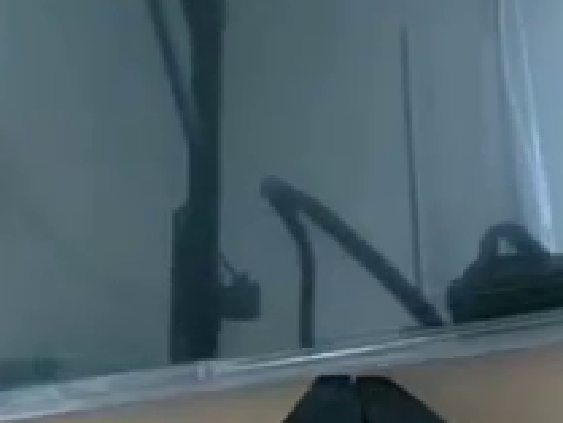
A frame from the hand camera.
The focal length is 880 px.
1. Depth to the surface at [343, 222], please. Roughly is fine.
roughly 105 mm
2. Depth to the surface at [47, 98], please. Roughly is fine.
roughly 117 mm
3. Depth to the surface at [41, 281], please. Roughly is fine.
roughly 112 mm
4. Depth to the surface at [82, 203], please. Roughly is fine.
roughly 113 mm
